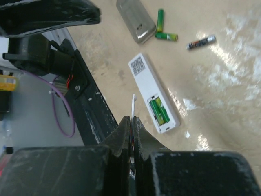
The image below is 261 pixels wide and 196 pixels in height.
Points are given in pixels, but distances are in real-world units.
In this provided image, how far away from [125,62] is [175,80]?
0.12 metres

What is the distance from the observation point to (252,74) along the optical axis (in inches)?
8.23

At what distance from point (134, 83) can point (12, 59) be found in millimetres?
255

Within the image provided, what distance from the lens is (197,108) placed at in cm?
24.6

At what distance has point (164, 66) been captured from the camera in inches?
11.34

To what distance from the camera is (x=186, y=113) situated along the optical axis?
256 mm

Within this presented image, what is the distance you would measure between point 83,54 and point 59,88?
126 millimetres

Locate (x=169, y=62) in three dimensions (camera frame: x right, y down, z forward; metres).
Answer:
(0.063, -0.067, 0.283)

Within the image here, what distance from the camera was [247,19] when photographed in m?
0.22

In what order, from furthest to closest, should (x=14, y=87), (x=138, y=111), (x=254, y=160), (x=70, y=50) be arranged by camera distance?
(x=14, y=87)
(x=70, y=50)
(x=138, y=111)
(x=254, y=160)

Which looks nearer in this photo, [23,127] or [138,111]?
[138,111]

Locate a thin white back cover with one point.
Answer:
(133, 106)

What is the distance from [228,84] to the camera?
22.5 cm

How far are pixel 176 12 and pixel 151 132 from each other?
0.718 ft

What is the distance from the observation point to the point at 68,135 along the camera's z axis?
1.394 feet

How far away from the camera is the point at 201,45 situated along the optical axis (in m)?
0.25

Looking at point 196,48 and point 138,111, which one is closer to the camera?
point 196,48

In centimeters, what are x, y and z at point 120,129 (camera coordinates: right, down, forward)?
(-0.9, 1.9, 10.7)
